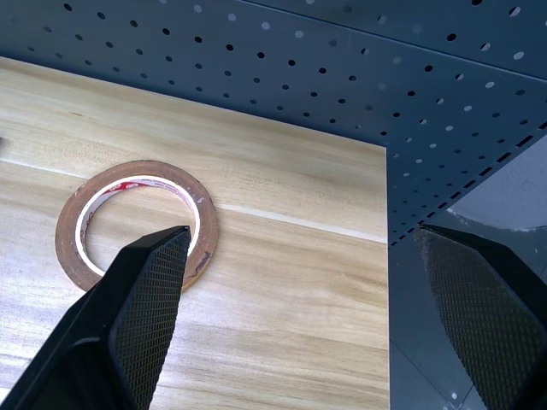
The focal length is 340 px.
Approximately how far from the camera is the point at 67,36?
268 millimetres

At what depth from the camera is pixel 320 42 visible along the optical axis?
24.2cm

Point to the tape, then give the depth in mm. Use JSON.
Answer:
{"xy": [137, 224], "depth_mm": 247}

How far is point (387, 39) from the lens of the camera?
0.767 feet

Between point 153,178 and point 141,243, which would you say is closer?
point 141,243

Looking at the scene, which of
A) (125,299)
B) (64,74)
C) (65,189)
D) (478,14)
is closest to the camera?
(125,299)

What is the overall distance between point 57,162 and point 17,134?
0.04 meters

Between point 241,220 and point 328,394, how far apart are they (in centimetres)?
13.2

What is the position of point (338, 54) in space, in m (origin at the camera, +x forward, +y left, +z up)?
(0.249, -0.051, 0.112)

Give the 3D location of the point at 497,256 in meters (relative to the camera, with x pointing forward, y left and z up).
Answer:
(0.073, -0.049, -0.011)

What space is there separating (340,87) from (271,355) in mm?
209

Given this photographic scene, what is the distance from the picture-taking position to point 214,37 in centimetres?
25.1

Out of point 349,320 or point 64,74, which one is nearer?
point 349,320

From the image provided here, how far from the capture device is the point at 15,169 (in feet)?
0.82

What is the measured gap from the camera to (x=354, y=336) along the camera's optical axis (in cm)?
22.9

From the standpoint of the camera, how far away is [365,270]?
256 millimetres

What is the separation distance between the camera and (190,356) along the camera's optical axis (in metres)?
0.21

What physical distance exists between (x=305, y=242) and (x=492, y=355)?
19.2 centimetres
